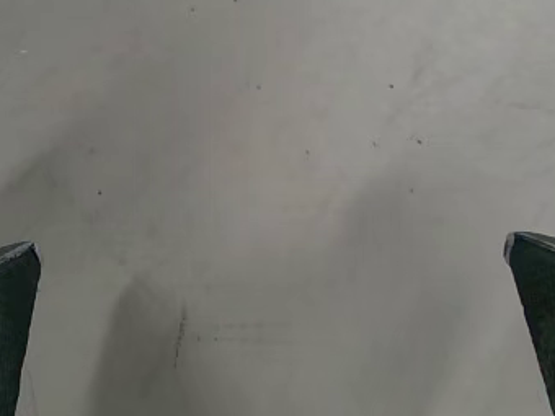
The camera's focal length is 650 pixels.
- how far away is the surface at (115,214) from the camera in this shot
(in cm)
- Somewhere near 12.1 centimeters.
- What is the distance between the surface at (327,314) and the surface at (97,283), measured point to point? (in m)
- They're about 0.042 meters apart.
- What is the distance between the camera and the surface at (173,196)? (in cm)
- 12.5 centimeters or so.
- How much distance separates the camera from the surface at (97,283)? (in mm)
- Estimated at 115 millimeters.
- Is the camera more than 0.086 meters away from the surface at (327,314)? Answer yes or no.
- yes
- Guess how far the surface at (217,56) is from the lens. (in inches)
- 5.5 inches, roughly.
